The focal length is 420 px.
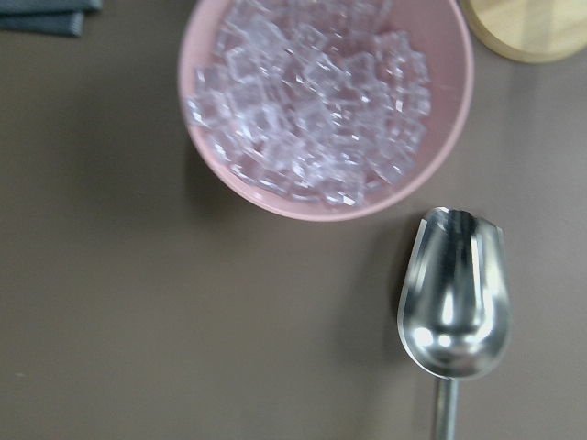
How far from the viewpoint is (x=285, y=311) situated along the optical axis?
0.40 metres

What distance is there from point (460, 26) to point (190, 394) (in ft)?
1.29

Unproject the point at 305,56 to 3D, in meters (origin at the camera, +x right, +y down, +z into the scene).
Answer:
(0.010, -0.139, 0.362)

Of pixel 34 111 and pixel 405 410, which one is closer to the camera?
pixel 34 111

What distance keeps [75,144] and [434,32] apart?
1.061 feet

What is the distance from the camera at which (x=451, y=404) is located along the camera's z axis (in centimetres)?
40.1

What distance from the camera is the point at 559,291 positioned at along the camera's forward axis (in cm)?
40.9

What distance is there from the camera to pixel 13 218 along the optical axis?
0.39 m

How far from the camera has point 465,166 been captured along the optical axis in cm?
39.7

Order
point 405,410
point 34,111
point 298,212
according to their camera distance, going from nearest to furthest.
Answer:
point 298,212 → point 34,111 → point 405,410

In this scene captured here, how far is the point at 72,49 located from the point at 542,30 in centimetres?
42.7

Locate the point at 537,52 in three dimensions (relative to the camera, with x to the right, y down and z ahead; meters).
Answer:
(0.221, -0.152, 0.386)

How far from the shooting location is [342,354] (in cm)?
40.3

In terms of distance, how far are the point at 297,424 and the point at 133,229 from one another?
242mm

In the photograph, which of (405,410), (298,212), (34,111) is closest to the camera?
(298,212)

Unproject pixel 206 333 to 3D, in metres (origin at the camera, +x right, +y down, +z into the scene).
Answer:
(-0.082, 0.108, 0.398)

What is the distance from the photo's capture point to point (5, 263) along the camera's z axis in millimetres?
389

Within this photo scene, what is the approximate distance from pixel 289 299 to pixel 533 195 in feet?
0.82

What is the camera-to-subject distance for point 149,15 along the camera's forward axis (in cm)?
37.2

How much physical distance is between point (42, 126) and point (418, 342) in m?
0.40

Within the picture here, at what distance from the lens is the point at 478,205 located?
0.40 m

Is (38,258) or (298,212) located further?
(38,258)
